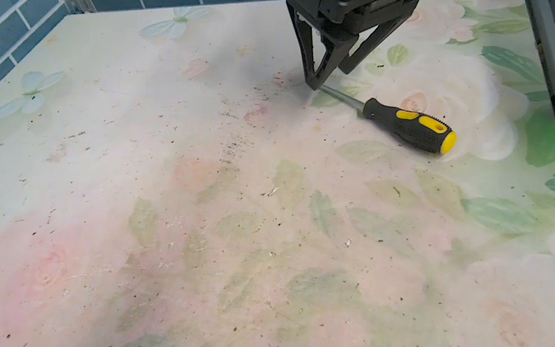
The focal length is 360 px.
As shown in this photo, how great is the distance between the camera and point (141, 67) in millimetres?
477

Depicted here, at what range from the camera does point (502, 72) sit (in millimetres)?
369

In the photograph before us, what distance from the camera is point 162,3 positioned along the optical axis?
0.637 meters

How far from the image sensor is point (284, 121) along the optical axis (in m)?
0.368

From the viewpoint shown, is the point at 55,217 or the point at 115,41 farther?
the point at 115,41

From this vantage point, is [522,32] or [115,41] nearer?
[522,32]

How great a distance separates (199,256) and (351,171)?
0.481 feet

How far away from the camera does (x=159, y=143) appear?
1.239ft

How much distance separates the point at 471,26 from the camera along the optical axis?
421 millimetres

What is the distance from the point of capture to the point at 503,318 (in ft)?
0.764

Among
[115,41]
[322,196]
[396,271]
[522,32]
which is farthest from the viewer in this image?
[115,41]

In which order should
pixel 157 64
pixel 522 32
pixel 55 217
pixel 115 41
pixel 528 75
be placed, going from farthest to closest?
pixel 115 41 → pixel 157 64 → pixel 522 32 → pixel 528 75 → pixel 55 217

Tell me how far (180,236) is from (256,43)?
0.895 ft

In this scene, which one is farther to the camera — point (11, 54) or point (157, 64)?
point (11, 54)

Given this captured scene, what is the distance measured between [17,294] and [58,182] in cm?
11.6

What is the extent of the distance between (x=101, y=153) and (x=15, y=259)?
0.128m

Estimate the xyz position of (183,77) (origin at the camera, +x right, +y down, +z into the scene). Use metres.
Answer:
(-0.121, -0.112, 0.447)

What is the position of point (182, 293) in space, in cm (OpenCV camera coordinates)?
(-7.5, 8.7, 26.8)

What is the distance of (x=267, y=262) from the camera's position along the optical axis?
0.275 m

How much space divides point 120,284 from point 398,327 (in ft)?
0.697

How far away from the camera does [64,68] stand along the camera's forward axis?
514 millimetres

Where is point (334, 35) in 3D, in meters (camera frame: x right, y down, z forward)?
(0.041, -0.097, 0.279)

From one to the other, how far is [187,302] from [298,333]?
0.284 ft
